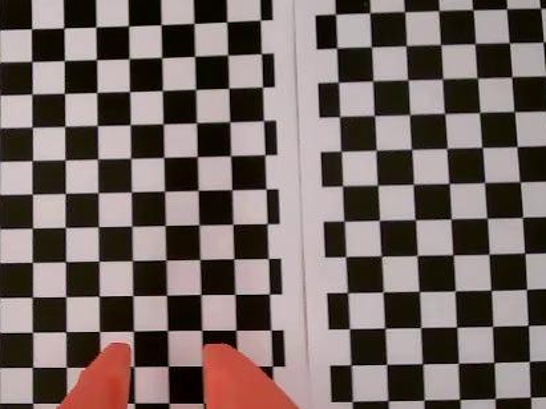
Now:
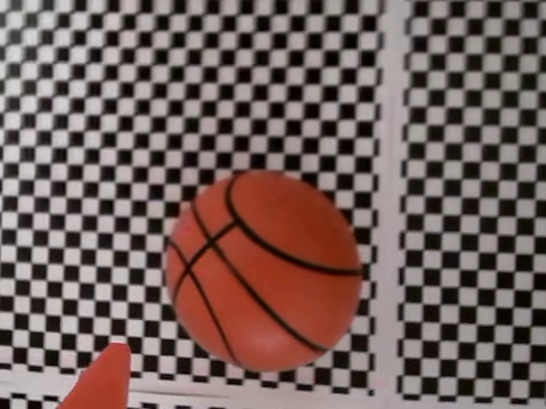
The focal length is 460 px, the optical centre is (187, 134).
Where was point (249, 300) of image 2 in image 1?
out of view
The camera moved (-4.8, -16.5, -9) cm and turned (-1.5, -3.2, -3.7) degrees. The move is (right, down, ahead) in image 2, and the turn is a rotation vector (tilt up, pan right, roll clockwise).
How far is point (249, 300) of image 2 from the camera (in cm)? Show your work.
In image 1: out of view, so can't triangulate
Depth ≈ 11.8 cm
